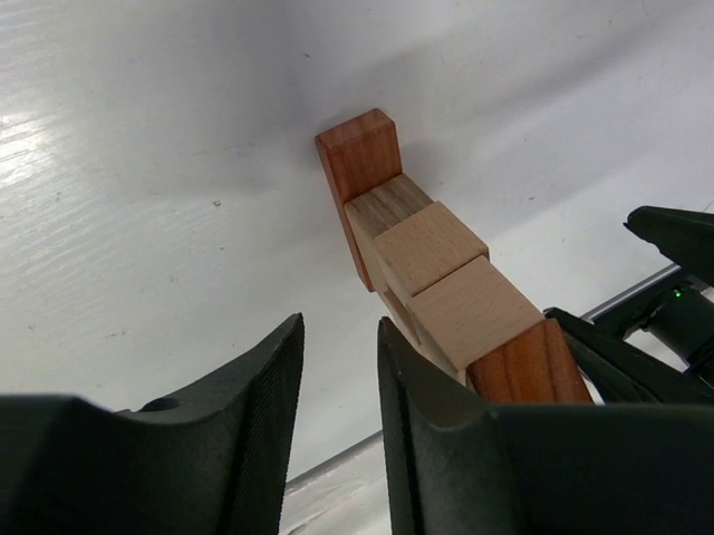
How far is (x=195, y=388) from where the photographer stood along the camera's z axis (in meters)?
0.084

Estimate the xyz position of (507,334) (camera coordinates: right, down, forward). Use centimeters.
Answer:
(4.2, 1.8, 12.0)

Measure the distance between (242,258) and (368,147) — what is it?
0.074 m

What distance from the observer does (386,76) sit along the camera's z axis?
0.168 m

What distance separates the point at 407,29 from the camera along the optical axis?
16.0 cm

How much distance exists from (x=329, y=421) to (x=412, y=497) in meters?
0.276

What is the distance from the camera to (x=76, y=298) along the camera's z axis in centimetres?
17.1

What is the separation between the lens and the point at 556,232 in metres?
0.299

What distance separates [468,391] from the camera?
8.3 centimetres

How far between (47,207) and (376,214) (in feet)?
0.375

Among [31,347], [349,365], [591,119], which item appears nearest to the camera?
[31,347]

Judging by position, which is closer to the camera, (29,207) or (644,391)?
(644,391)

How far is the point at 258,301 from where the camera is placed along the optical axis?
21.7 centimetres

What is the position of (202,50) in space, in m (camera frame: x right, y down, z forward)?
(-0.048, -0.069, 0.135)

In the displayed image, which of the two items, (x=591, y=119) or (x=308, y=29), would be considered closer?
(x=308, y=29)

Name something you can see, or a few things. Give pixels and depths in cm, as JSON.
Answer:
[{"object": "reddish-brown bar", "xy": [359, 156], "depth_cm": 17.0}, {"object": "reddish-brown wedge", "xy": [524, 369], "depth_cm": 11.9}]

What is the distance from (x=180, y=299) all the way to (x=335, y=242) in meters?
0.076

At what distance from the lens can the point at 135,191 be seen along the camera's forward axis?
154 mm
